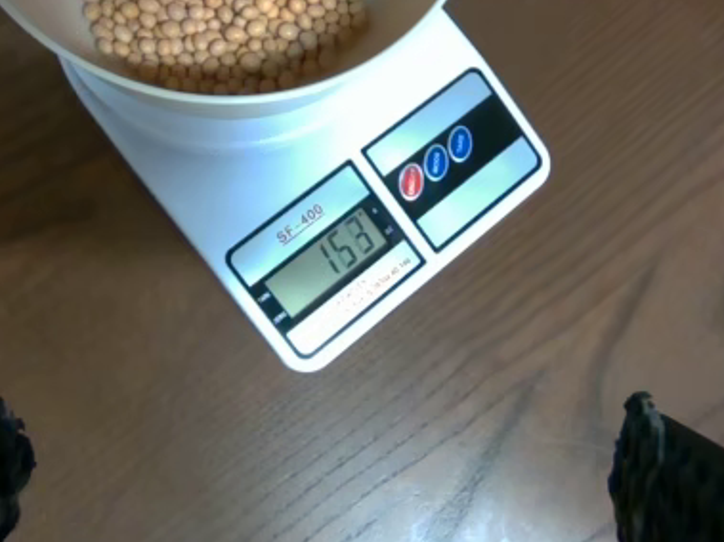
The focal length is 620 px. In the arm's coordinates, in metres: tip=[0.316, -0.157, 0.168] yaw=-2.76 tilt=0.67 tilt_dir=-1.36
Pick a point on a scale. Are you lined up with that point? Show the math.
Scale: at (360, 245)
Spot straight below the gripper: (271, 386)
Offset right in the image ≈ 0.034 m
Offset up in the image ≈ 0.058 m
Image right, in the arm's axes = (cos(yaw), sin(yaw)) = (cos(-2.76), sin(-2.76)) = (-0.928, -0.372)
Image up, in the arm's axes = (-sin(yaw), cos(yaw)) = (0.372, -0.928)
Move = offset right · image right + offset up · image up = 0.034 · (-0.928, -0.372) + 0.058 · (0.372, -0.928) = (-0.010, -0.066) m
New position = tip + move = (0.316, -0.157) + (-0.010, -0.066) = (0.306, -0.223) m
Length of the move = √((-0.010)² + (-0.066)²) = 0.067 m
Lined up (within 0.02 m)? 0.067 ≥ 0.02, so no
